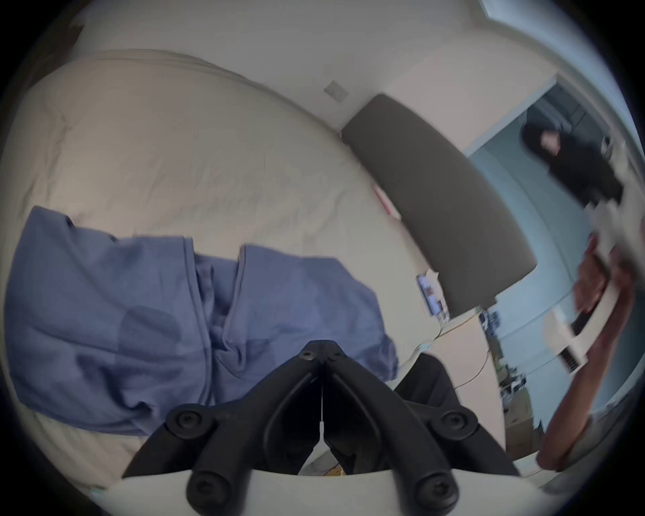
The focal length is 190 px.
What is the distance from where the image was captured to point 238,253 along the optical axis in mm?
222

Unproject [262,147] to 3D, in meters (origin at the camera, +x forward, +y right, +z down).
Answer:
(0.402, -0.147, -0.274)

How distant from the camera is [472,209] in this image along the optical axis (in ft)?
2.233

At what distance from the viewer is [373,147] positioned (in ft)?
3.540

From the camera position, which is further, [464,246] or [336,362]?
[464,246]

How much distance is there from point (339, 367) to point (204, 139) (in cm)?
40.6

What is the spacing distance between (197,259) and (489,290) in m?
0.967

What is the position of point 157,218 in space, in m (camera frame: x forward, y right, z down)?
(0.158, -0.185, -0.045)

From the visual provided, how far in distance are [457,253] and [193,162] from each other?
0.962 m

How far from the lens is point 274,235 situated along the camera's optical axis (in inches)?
11.19

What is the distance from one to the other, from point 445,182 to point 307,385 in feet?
3.397

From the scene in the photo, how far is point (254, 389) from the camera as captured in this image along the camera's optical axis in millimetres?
60

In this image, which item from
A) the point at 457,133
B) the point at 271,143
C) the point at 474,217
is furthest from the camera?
the point at 457,133

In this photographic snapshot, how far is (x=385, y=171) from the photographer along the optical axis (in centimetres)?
101.8

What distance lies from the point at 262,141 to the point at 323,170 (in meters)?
0.248

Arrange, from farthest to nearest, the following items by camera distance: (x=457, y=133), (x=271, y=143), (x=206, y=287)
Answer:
(x=457, y=133)
(x=271, y=143)
(x=206, y=287)

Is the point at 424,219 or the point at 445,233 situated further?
the point at 424,219

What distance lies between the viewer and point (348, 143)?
1215mm

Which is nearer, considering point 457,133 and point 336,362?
point 336,362

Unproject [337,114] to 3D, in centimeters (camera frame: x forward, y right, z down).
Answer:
(119.0, 11.2, -111.3)

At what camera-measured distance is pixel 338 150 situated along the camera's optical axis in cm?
100.4

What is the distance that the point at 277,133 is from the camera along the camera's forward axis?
0.517 metres

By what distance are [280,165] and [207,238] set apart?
297mm
